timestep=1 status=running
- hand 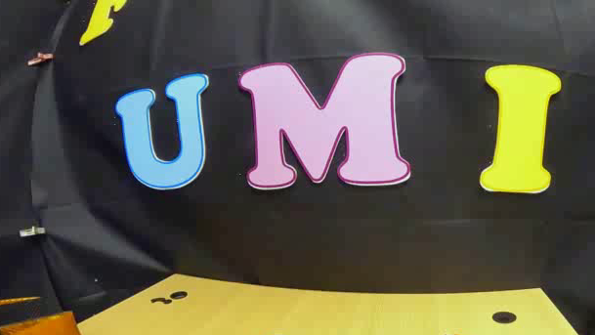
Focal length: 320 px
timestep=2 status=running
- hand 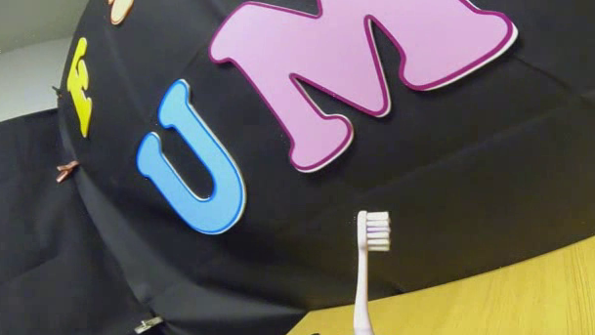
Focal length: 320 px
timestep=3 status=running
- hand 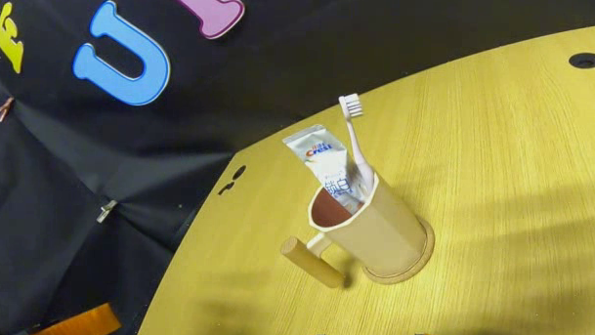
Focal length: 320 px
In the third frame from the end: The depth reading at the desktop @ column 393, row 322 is 52.9 cm.
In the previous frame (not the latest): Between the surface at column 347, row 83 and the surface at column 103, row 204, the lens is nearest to the surface at column 347, row 83.
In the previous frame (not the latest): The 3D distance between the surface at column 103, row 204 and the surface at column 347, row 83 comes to 90.3 cm.
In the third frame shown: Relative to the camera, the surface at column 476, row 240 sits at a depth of 24.0 cm.
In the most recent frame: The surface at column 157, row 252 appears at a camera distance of 119.4 cm.
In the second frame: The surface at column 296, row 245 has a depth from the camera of 56.3 cm.
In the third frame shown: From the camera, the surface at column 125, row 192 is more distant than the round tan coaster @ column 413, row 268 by 81.6 cm.
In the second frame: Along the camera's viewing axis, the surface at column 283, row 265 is 61.1 cm out.
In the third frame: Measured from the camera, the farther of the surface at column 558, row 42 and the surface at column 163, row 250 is the surface at column 163, row 250.
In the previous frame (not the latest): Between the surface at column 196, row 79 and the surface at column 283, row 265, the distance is 43.2 cm.
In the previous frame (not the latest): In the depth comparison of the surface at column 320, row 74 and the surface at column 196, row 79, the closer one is the surface at column 320, row 74.
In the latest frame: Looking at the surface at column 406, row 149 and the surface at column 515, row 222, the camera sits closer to the surface at column 515, row 222.
